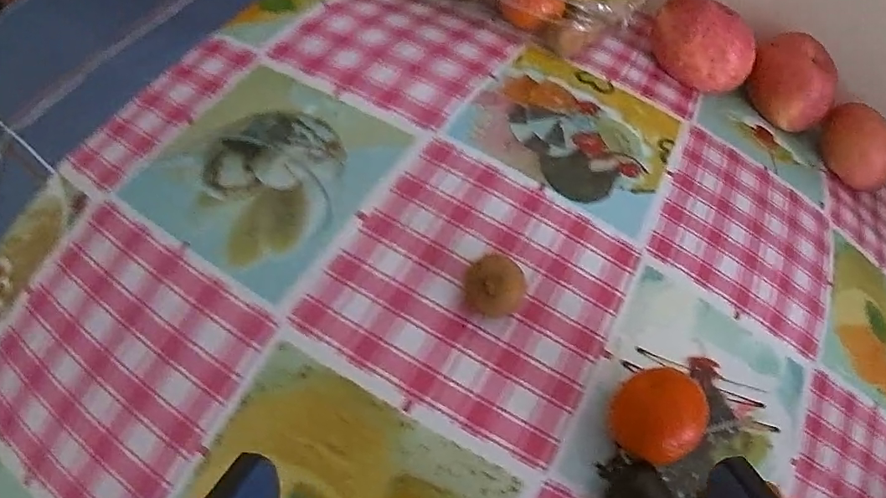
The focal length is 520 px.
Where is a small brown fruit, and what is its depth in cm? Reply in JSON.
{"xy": [494, 282], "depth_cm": 20.2}
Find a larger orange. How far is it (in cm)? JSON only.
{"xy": [656, 411], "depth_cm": 18.5}
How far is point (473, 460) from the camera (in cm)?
19.3
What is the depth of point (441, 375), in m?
0.20
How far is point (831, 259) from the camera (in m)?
0.29
